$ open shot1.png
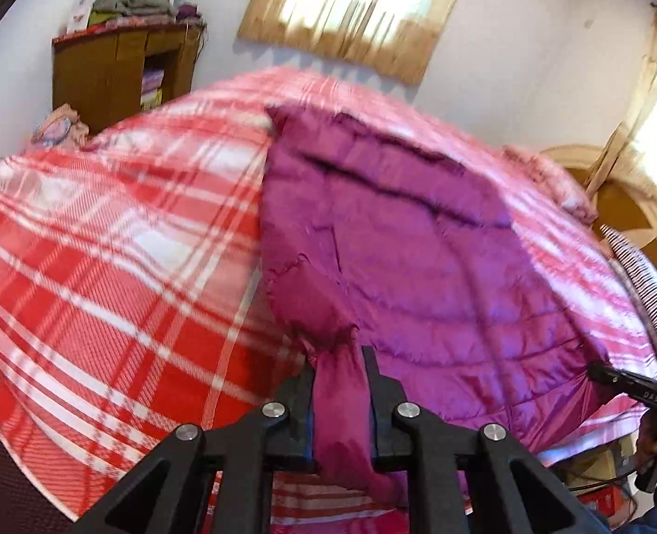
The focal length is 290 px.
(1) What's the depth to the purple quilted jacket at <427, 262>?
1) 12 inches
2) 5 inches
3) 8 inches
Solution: 1
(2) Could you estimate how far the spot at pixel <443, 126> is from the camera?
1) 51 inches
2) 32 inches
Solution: 1
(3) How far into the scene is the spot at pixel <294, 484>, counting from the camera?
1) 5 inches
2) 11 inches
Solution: 1
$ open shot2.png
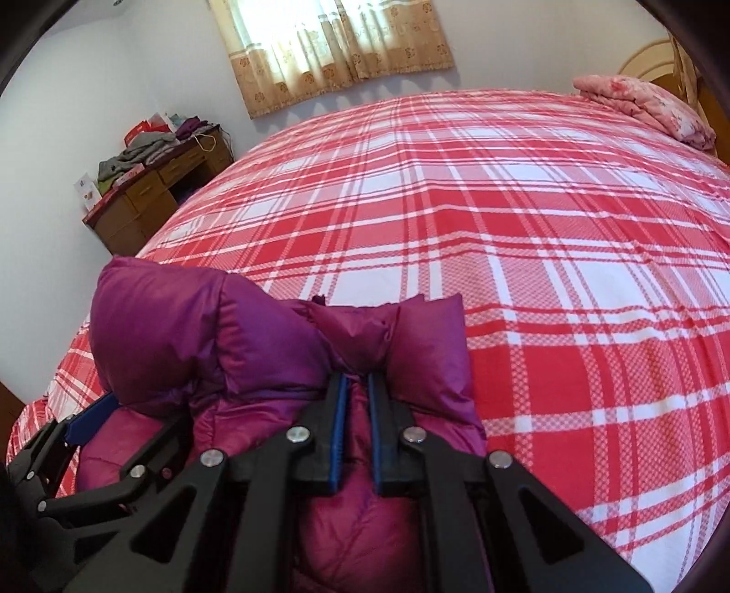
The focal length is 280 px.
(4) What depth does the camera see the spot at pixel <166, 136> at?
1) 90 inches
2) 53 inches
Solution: 2
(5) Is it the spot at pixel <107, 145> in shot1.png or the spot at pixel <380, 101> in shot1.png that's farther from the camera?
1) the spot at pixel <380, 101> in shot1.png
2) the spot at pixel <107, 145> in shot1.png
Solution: 1
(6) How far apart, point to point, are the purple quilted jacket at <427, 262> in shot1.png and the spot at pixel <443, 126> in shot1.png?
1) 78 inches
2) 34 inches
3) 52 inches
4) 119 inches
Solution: 3
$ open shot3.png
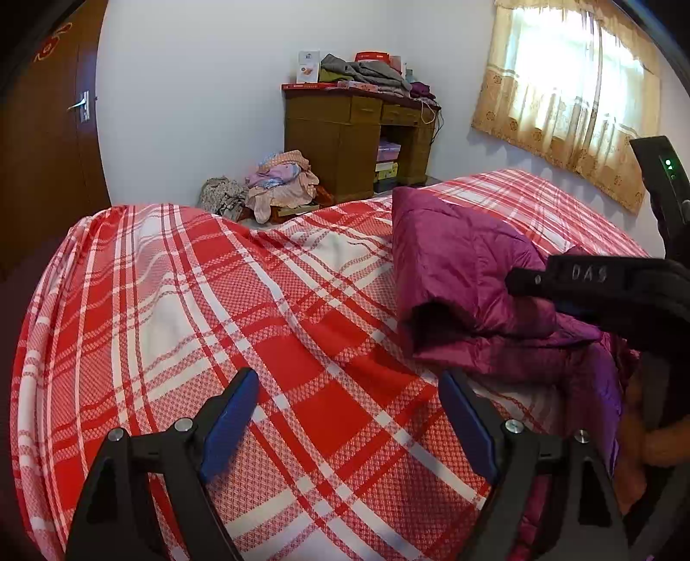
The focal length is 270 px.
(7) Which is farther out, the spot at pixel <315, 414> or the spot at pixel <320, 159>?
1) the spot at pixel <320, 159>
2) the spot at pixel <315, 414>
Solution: 1
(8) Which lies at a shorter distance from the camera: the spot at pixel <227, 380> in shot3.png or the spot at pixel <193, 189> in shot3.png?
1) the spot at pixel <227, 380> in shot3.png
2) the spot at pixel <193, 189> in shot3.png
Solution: 1
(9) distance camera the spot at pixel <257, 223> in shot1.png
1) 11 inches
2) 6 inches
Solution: 1
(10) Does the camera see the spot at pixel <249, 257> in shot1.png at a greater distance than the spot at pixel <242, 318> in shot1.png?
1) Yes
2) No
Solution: 1
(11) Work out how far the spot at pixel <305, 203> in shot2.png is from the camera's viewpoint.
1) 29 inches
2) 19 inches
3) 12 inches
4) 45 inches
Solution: 3
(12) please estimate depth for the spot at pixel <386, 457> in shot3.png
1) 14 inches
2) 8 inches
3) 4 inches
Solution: 3
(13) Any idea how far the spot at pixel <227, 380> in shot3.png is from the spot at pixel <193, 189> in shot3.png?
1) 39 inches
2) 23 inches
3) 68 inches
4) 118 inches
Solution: 3
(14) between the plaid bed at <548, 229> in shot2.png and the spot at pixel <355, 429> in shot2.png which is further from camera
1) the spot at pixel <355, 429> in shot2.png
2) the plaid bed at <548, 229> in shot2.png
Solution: 2
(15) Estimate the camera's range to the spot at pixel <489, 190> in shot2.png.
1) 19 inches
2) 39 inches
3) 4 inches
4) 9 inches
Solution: 4
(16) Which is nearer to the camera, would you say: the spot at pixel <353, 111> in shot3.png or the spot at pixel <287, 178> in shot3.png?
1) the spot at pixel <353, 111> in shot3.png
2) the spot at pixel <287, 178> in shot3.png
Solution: 1
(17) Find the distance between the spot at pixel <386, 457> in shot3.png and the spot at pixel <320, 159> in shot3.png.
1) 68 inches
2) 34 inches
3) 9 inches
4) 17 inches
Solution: 1
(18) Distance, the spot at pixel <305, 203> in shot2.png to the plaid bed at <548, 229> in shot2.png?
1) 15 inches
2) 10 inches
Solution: 2
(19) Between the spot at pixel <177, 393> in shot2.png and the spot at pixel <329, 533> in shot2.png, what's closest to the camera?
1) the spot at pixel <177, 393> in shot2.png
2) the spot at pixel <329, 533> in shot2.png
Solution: 2
